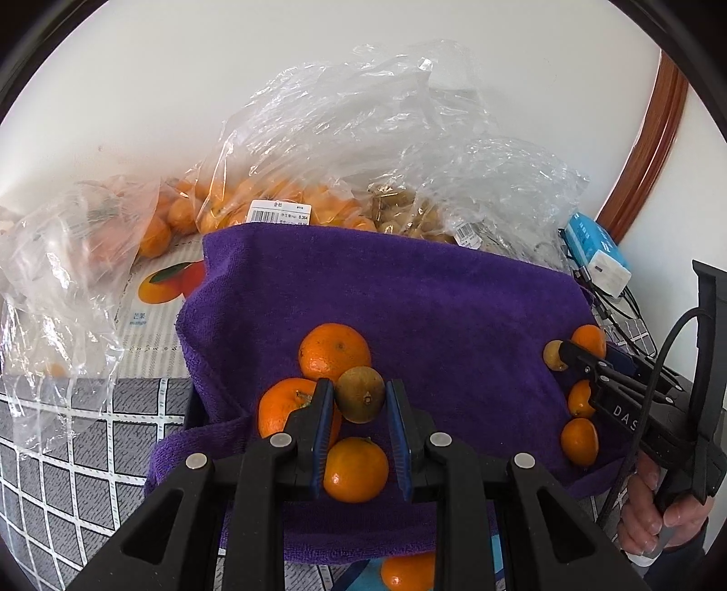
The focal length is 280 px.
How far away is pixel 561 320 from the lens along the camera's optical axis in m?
0.23

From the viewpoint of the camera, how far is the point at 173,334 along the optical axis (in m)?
0.17

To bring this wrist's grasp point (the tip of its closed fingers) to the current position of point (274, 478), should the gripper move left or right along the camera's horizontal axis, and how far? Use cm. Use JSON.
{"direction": "left", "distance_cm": 2.1}

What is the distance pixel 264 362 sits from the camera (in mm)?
163

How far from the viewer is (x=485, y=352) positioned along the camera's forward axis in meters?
0.20

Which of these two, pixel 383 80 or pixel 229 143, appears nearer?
pixel 383 80

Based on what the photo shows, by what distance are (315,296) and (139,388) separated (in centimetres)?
14.0

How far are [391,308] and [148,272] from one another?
216 millimetres

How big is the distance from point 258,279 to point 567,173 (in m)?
0.34

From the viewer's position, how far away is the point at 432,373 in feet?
0.59

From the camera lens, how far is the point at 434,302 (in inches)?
8.72

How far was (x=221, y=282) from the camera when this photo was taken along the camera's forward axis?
0.514ft

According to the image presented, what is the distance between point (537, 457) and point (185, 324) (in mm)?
242

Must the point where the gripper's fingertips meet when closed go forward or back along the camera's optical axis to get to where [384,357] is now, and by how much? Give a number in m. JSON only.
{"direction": "forward", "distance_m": 0.051}

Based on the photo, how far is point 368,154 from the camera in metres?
0.24

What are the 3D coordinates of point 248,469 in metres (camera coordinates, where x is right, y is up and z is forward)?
(-0.029, -0.040, 0.061)

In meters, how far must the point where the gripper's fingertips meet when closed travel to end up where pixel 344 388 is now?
0.02

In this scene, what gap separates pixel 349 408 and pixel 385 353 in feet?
0.25

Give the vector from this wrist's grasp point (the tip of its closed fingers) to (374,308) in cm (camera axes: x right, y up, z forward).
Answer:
(1.2, 4.0, 7.5)

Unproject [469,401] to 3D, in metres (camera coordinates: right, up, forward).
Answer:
(0.074, -0.057, 0.172)

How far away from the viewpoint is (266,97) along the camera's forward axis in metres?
0.18

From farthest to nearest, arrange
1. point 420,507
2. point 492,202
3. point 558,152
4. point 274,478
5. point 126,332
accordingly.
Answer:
point 558,152 → point 492,202 → point 126,332 → point 420,507 → point 274,478

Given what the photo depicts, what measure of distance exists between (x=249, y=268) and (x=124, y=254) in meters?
0.10

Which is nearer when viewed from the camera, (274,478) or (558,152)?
(274,478)

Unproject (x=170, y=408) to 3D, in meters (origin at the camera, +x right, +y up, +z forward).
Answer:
(-0.112, -0.055, 0.132)

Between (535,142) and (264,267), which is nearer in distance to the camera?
(264,267)

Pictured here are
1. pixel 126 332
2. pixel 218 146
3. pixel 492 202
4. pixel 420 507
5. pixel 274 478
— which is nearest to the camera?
pixel 274 478
